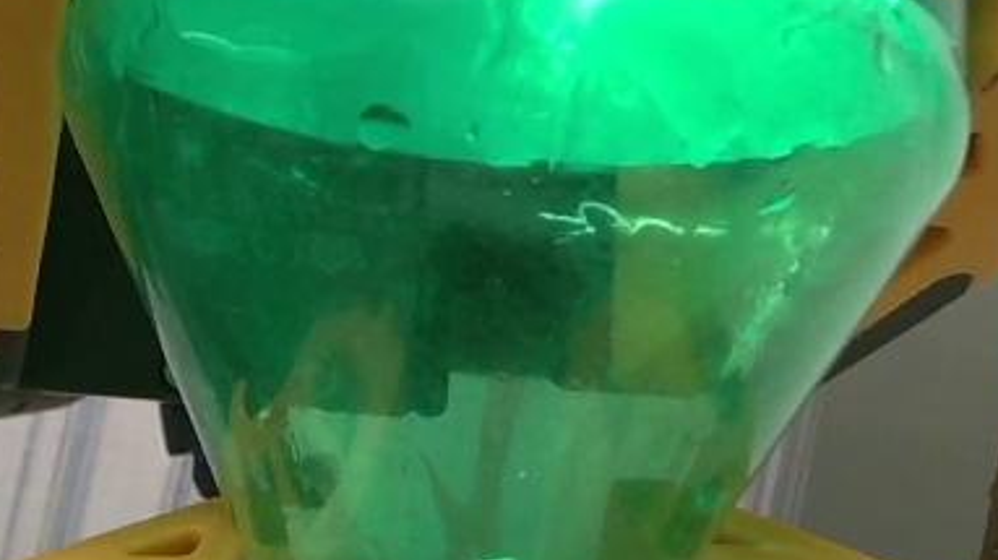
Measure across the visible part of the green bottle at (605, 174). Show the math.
Real span ≈ 5.0 cm
Endpoints: (95, 174), (955, 174)
Span in the image = 955 - 95 = 860 px
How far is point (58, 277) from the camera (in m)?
0.118
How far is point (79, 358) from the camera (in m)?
0.120
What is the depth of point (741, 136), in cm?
5.1
